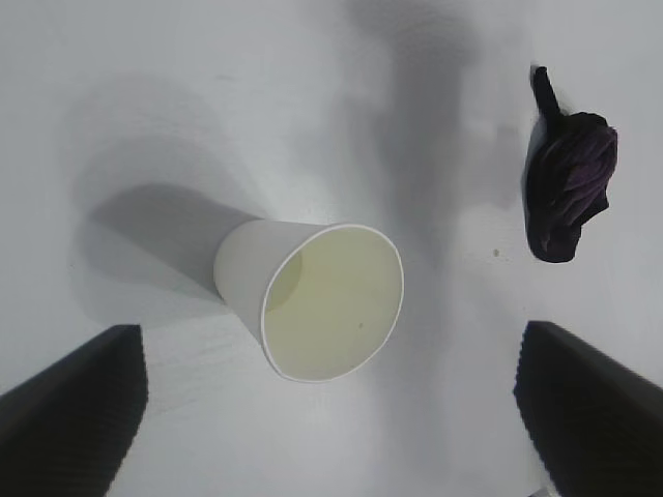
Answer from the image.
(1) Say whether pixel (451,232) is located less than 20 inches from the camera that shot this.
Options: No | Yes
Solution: Yes
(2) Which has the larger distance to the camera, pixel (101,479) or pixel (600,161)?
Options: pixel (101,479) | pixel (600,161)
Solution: pixel (600,161)
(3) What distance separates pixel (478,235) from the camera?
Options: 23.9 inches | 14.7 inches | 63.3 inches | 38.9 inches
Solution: 14.7 inches
